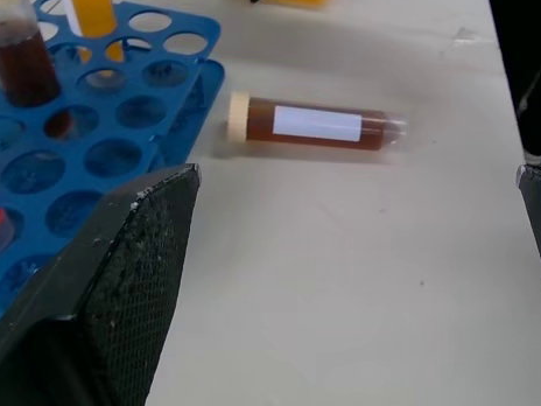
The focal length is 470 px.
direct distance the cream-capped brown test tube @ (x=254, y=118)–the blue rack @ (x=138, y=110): 0.068 m
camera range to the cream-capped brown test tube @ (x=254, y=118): 0.291 m
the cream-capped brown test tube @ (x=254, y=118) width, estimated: 0.026 m
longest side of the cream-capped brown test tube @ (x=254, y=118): 0.115 m
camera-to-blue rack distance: 0.268 m
